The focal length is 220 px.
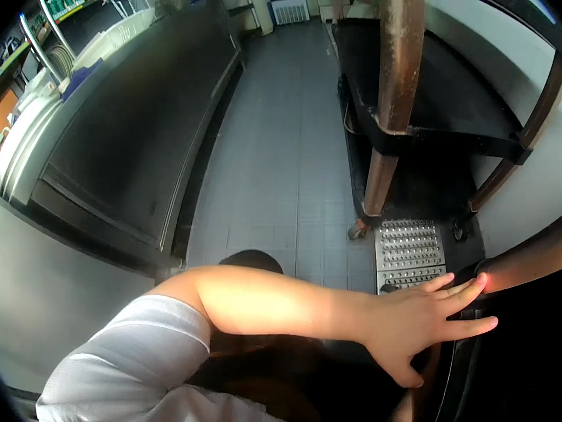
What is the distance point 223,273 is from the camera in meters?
0.246

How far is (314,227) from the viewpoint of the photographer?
84.2 centimetres

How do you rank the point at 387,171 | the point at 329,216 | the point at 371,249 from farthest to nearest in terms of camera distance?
1. the point at 329,216
2. the point at 371,249
3. the point at 387,171

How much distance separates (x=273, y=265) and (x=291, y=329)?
0.181m

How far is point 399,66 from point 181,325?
1.337 ft

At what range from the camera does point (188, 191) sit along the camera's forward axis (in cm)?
105.6

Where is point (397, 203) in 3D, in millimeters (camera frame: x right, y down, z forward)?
(449, -29, 751)

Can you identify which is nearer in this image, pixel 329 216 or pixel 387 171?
pixel 387 171

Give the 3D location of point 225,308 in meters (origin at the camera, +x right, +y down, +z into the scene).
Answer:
(-0.064, 0.110, 0.222)

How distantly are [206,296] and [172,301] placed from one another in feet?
0.136

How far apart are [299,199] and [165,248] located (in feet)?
1.926

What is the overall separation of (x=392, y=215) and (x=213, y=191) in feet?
2.688

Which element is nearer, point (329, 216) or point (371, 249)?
point (371, 249)

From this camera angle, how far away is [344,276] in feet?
2.414

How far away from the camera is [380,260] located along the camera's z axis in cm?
72.9

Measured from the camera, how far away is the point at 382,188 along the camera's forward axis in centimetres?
50.1

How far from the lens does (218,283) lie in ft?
0.762

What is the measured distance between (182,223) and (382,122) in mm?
961

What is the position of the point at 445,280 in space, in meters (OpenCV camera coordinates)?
(0.224, 0.096, 0.221)

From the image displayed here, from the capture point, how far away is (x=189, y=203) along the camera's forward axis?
103.5 cm

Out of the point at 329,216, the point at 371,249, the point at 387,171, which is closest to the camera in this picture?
the point at 387,171

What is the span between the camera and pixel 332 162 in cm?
96.5
